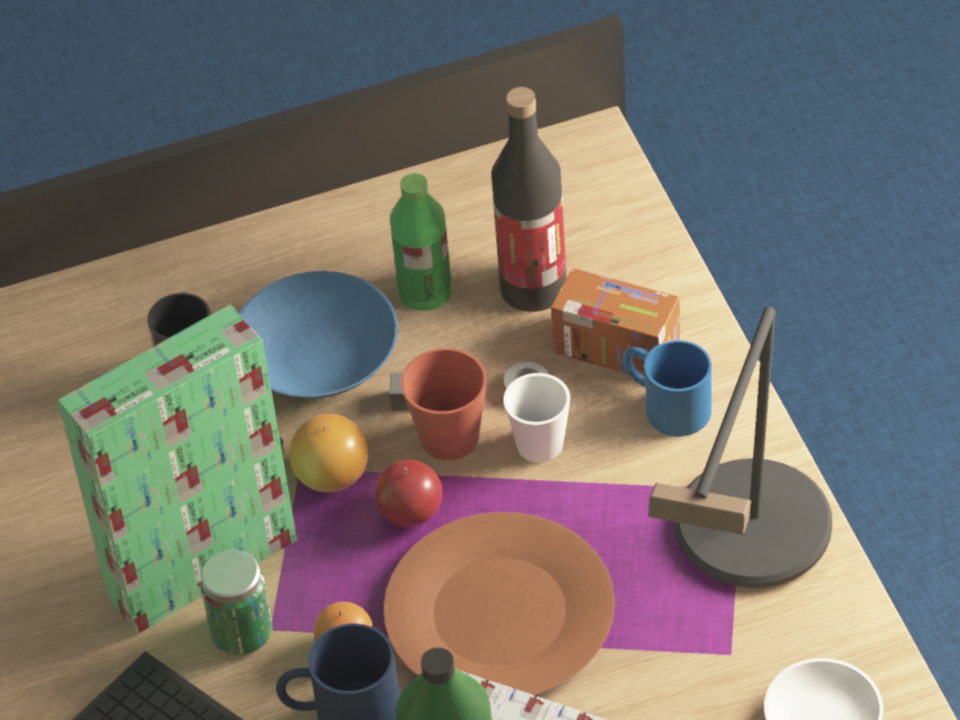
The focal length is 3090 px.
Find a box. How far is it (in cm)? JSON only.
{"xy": [179, 464], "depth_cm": 307.2}
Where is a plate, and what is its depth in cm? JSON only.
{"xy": [502, 600], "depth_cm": 320.6}
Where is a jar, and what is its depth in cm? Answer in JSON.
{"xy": [235, 602], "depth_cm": 311.4}
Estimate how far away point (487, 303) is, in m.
3.479
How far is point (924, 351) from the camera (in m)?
4.581
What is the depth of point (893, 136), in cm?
486.9
